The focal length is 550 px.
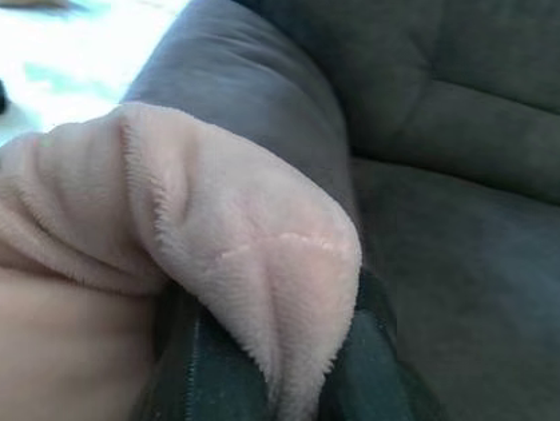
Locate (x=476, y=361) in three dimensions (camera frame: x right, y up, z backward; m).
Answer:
(0.186, -0.144, -0.520)

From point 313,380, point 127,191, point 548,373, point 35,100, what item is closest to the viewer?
point 313,380

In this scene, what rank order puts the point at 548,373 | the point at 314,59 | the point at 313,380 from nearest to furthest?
1. the point at 313,380
2. the point at 548,373
3. the point at 314,59

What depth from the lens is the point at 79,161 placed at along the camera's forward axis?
0.293 feet

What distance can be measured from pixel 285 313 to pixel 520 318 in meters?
0.579

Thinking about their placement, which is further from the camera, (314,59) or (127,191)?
(314,59)

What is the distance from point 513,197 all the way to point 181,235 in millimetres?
856

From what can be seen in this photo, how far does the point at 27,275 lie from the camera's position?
0.097 meters

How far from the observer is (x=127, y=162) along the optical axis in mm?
83

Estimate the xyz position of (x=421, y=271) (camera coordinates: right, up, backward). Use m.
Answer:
(0.151, -0.067, -0.592)

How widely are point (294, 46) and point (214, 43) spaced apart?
0.136 metres

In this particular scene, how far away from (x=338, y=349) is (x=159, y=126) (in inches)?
1.84

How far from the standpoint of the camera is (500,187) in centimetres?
85.3

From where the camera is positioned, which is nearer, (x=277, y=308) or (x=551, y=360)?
(x=277, y=308)

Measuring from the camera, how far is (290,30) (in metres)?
0.709

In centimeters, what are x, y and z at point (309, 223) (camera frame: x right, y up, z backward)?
(0.4, -0.2, -7.0)

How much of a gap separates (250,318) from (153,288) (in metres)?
0.036

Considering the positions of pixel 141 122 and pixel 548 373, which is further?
pixel 548 373

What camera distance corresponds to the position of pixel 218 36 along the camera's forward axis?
623 millimetres

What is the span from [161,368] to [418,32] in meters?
0.724

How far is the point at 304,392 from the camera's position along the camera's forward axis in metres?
0.059

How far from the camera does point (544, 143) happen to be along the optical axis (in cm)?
83.5

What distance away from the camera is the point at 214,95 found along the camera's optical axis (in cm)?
50.0
